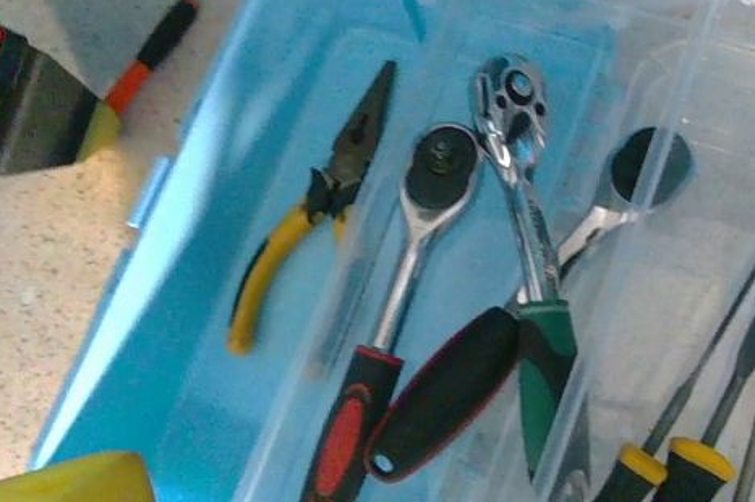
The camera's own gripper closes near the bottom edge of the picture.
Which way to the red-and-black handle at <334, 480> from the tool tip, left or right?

Left, no doubt.

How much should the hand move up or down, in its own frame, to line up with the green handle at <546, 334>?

The up/down move of the end effector in its own frame that lines it up with the green handle at <546, 334> is 3.9 centimetres down.

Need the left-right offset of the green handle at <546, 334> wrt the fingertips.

2.7 centimetres right to line up with the green handle at <546, 334>.

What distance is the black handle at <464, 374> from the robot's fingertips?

About 11.3 centimetres straight-line.

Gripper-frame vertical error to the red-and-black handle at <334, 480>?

The TCP, moving up or down in the gripper frame to center on the red-and-black handle at <334, 480>, needs to go 8.5 centimetres down.

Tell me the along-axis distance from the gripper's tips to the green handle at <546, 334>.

9.6 centimetres forward.

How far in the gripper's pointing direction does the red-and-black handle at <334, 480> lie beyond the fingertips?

About 8.1 centimetres.

